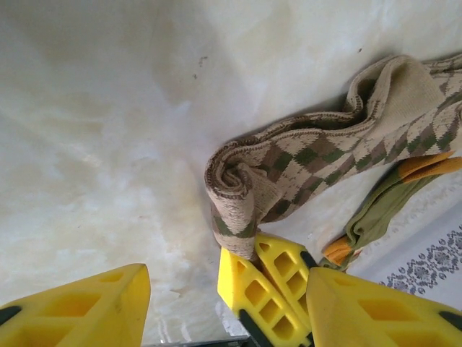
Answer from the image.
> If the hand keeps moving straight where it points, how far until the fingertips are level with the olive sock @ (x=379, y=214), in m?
Looks like 0.202m.
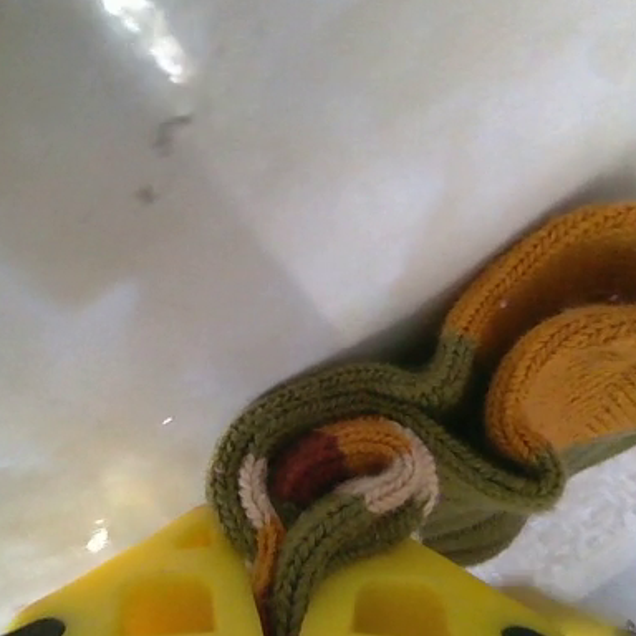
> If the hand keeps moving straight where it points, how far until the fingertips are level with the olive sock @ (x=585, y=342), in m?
Looks like 0.006m.
